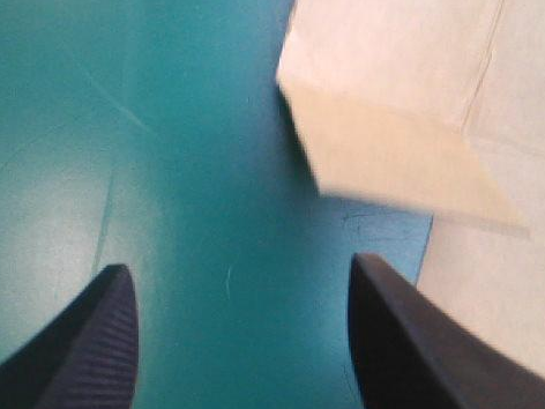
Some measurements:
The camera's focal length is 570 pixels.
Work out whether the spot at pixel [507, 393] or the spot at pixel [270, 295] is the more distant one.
spot at pixel [270, 295]

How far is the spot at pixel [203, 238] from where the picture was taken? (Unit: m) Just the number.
0.301

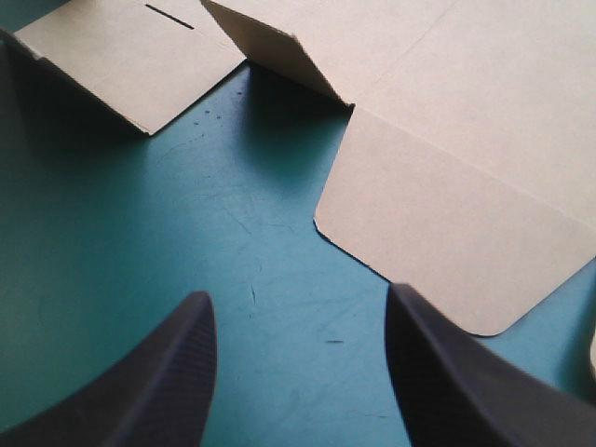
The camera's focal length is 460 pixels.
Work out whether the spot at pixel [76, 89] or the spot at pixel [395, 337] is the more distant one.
spot at pixel [76, 89]

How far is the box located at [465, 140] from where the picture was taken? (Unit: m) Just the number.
0.321

